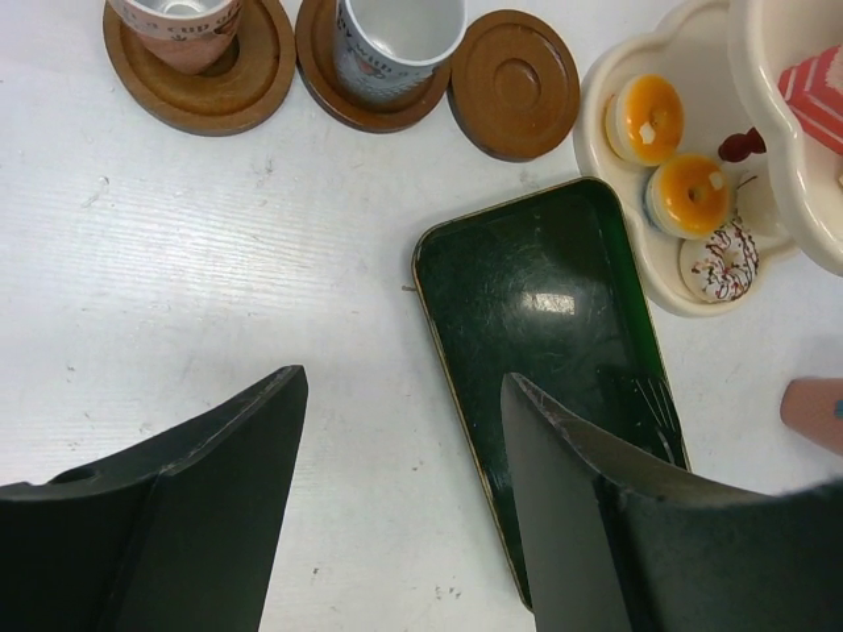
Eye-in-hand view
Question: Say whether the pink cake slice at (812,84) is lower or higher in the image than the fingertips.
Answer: higher

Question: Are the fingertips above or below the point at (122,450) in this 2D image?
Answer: above

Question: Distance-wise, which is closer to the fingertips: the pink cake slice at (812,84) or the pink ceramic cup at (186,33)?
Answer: the pink ceramic cup

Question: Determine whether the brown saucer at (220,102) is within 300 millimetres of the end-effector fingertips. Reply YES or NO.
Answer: YES

